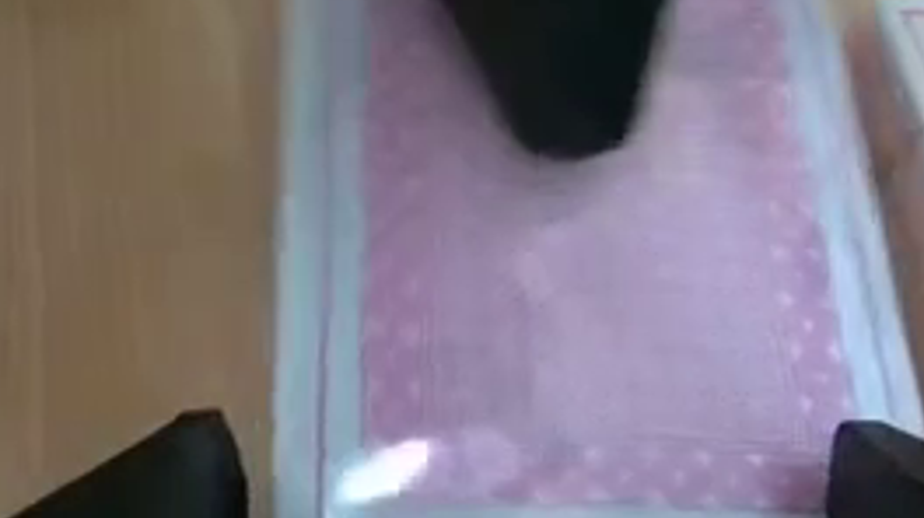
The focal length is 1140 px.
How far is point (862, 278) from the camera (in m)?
0.118
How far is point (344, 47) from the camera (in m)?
0.122
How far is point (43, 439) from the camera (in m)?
0.120
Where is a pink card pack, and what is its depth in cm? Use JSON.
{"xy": [593, 334], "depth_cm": 11.0}
